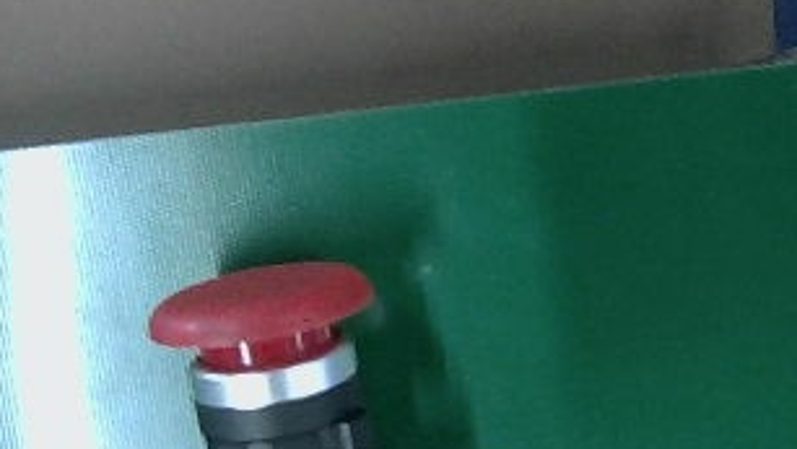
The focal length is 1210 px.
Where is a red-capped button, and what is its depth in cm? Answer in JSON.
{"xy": [266, 315], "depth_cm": 20.3}
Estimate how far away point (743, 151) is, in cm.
22.0
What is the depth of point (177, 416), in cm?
23.4
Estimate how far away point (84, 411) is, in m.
0.235
